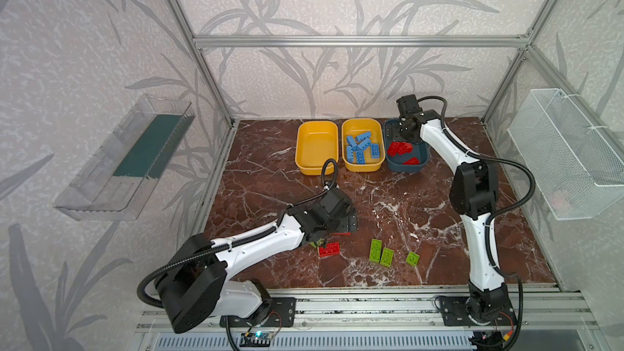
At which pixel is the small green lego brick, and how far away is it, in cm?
(412, 258), 82.8 cm
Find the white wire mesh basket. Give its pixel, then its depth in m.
(580, 171), 0.636 m
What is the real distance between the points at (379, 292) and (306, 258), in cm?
24.7
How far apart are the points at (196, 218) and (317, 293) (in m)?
0.52
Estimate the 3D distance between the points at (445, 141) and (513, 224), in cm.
49.4
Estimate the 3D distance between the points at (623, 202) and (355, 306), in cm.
73.8
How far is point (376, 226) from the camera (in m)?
0.91
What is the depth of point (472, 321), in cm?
73.2
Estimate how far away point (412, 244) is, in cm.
87.3
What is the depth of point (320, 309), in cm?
76.4
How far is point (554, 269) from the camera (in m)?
0.87
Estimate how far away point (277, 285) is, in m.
0.80
